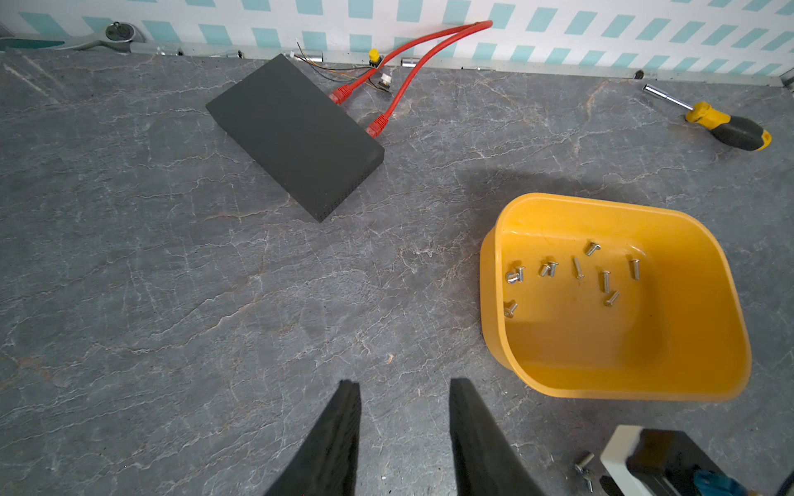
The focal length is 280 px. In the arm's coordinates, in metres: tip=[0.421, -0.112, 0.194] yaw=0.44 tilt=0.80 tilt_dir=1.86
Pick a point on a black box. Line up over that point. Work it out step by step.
Black box: at (292, 132)
Where the gripper would land: (372, 361)
Gap right in the picture ≈ -0.089 m
Gap up in the picture ≈ 0.206 m
Picture right, in the arm's axes = (cos(yaw), sin(yaw)) = (cos(0.44), sin(0.44)) = (0.905, 0.426)
Picture up, in the arm's axes = (-sin(yaw), cos(yaw)) = (-0.426, 0.905)
Move = gap right · picture right + gap up · picture up = -0.089 · (0.905, 0.426) + 0.206 · (-0.426, 0.905) = (-0.168, 0.149) m
New position = tip + move = (0.421, -0.112) + (-0.168, 0.149) = (0.253, 0.037) m
Length of the move = √((-0.168)² + 0.149²) = 0.225 m
Lined up before moving (within 0.02 m)? 0.225 ≥ 0.02, so no
